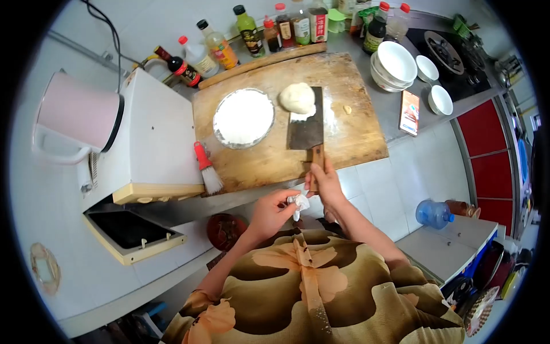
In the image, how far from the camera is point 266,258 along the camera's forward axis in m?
0.252

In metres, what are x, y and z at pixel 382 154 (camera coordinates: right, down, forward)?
(0.306, -0.047, 0.459)

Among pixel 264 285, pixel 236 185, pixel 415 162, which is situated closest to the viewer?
pixel 264 285

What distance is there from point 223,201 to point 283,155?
0.245m

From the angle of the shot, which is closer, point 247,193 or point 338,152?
point 338,152

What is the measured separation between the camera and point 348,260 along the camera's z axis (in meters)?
0.221

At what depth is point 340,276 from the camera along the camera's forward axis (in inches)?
7.64

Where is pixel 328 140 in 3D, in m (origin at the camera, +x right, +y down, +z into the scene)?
(0.140, -0.086, 0.481)

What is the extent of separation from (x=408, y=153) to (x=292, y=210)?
1.319 metres

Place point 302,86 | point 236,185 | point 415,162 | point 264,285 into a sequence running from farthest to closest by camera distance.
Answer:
point 415,162 > point 236,185 > point 302,86 > point 264,285

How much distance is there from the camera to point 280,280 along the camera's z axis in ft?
0.674

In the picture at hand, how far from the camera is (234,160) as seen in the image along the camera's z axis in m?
0.522

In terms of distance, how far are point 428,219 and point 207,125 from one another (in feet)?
5.702

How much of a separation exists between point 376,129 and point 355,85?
0.161 meters

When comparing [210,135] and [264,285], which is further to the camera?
[210,135]

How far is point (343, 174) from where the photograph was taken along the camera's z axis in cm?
123.5

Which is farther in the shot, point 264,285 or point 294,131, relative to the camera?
point 294,131

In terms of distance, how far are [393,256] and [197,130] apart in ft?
2.192

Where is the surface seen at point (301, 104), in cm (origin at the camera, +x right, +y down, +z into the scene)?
(6.0, -17.6, 44.7)

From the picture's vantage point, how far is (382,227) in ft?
3.834

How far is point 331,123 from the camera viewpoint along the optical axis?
1.588ft

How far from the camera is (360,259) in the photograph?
21.9 centimetres

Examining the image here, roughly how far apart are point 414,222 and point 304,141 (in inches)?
56.14
